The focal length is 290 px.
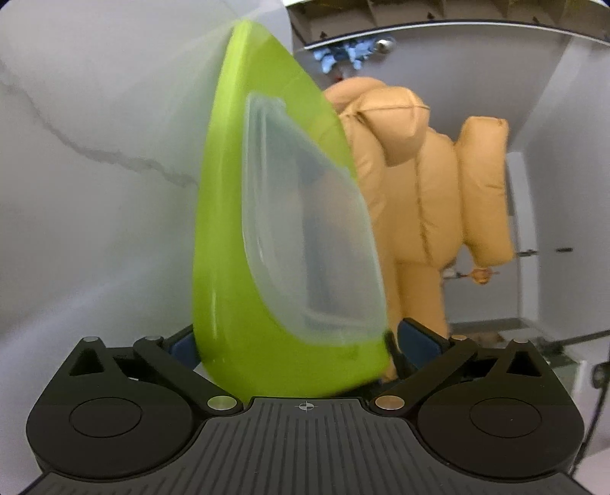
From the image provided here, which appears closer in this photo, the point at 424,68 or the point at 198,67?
the point at 198,67

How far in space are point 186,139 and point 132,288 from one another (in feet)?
0.404

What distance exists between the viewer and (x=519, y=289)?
3.780 metres

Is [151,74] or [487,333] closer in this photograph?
[151,74]

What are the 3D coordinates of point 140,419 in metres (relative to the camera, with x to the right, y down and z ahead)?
(-0.042, 0.039, 0.051)

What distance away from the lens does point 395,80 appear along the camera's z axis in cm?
209.9

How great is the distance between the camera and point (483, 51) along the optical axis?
1.548 meters

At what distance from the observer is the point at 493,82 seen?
6.337ft

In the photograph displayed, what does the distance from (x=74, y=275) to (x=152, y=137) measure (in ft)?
0.357

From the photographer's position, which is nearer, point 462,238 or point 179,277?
point 179,277

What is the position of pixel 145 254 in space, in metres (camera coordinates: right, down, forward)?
(-0.109, -0.003, 0.162)

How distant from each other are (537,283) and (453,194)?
4.025m

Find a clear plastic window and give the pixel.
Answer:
(311, 247)

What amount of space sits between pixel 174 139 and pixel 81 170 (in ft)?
0.278

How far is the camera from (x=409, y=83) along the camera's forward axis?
212.6cm

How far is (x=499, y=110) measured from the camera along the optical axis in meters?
2.369

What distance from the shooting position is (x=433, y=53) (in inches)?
66.65

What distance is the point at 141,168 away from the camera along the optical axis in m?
0.157
